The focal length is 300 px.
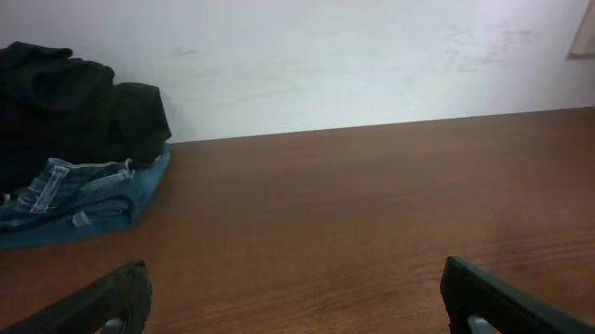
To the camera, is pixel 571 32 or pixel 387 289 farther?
pixel 571 32

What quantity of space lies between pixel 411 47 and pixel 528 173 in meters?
0.32

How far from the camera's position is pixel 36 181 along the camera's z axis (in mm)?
323

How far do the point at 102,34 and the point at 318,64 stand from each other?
1.225 ft

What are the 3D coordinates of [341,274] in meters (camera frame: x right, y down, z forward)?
(0.045, 0.113, 0.319)

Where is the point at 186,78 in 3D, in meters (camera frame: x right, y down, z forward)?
(-0.205, -0.163, 0.548)

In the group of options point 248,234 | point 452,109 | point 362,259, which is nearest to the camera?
point 362,259

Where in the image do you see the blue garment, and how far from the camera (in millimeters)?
[88,199], 362 millimeters

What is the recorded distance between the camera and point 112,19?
0.48m

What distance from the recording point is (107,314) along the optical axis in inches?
2.93

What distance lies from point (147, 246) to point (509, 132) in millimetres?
731

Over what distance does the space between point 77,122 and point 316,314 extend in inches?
12.99

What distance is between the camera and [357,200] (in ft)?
1.43

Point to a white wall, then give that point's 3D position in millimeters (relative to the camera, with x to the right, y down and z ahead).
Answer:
(373, 57), at (151, -225, 611)

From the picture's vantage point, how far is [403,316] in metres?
0.28

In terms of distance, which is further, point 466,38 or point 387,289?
point 466,38

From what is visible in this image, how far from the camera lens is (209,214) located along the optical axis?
40.5 centimetres

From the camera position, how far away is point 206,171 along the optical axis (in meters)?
0.50

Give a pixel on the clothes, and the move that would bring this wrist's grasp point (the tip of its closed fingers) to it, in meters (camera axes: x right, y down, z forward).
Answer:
(84, 107), offset (-0.247, -0.104, 0.250)

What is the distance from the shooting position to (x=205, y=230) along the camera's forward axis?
37.7 centimetres
